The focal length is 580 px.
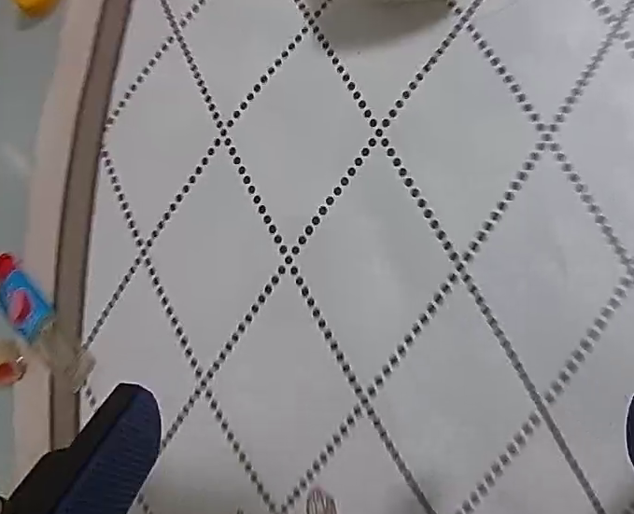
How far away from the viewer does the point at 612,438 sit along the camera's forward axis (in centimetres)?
18.7

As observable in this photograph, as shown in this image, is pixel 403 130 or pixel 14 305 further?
pixel 14 305

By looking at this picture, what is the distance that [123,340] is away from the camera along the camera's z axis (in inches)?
9.47

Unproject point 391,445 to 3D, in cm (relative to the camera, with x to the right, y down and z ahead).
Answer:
(2.7, 7.1, 20.8)

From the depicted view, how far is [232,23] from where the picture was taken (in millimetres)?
247

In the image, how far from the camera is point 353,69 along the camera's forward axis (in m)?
0.23

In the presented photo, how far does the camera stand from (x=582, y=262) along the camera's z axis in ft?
0.65

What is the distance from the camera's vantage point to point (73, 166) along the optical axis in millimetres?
259

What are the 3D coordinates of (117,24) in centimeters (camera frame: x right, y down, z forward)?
(-10.5, -11.6, 26.4)

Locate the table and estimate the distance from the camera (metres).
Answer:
(387, 168), 0.221 metres

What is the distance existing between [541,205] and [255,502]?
0.16m

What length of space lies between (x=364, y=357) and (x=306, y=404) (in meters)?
0.03

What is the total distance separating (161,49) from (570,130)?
7.40 inches

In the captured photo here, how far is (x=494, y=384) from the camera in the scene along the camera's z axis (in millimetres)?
201

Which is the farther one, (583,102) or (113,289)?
(113,289)

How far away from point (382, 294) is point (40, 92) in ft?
0.70

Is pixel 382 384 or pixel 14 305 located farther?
pixel 14 305

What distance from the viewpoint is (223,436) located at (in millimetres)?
224
